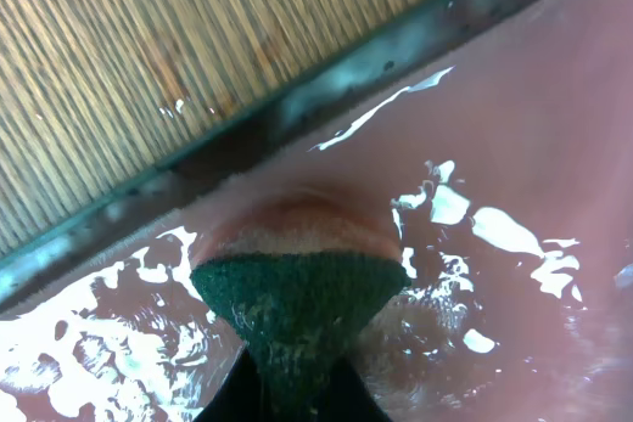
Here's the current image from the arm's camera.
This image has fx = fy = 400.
Relative to the gripper's current aim, how far over and up or down is the sponge at pixel column 297, row 302?
A) right 0.2 centimetres, up 2.2 centimetres
B) right 0.2 centimetres, down 2.2 centimetres
A

Please report the distance between the lens and the sponge at pixel column 297, row 302.
A) 3.6 centimetres
B) 7.6 centimetres
B

